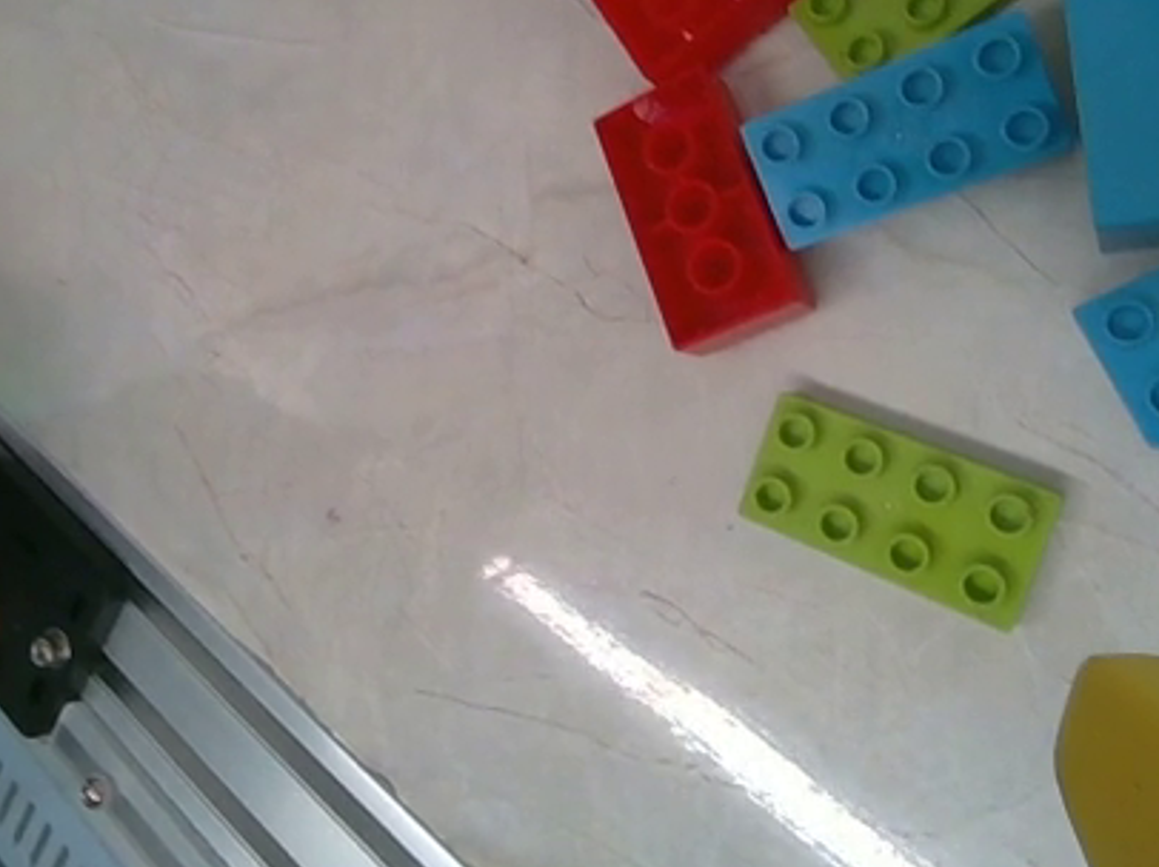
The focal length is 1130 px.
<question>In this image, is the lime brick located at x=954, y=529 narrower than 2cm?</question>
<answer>no</answer>
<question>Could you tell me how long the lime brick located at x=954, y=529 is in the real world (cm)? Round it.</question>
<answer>6cm</answer>
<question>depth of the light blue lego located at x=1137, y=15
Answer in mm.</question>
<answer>217mm</answer>
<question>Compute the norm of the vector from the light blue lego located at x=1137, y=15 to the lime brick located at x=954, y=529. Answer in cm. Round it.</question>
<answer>11cm</answer>
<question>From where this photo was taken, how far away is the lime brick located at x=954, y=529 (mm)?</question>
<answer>243mm</answer>
